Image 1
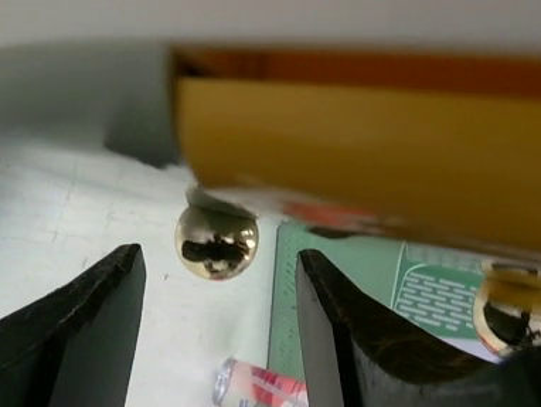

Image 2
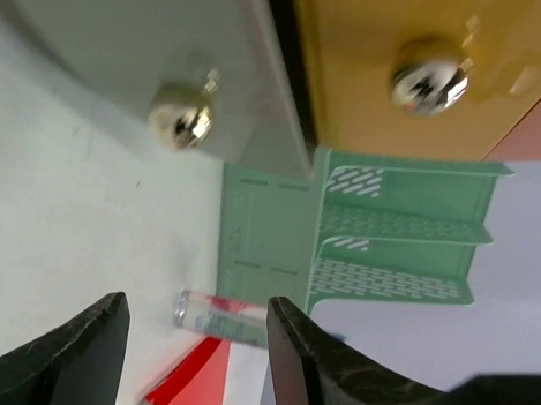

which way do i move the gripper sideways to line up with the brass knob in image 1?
right
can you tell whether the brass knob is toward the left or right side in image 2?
left
